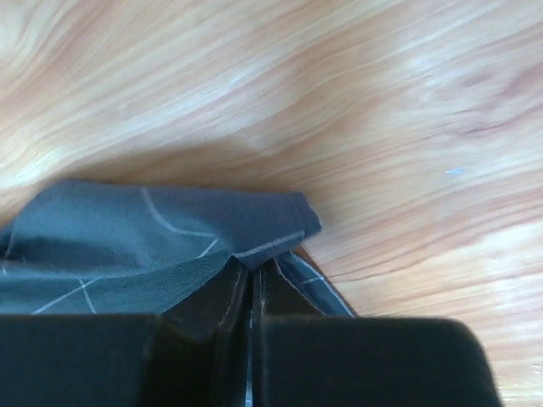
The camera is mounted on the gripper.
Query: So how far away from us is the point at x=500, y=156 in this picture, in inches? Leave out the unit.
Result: 4.4
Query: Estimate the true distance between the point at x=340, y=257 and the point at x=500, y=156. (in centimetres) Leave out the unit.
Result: 6.6
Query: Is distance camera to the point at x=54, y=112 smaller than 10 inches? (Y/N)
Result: Y.
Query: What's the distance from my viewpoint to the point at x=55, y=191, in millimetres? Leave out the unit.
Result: 150
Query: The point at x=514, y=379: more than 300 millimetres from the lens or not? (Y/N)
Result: N.
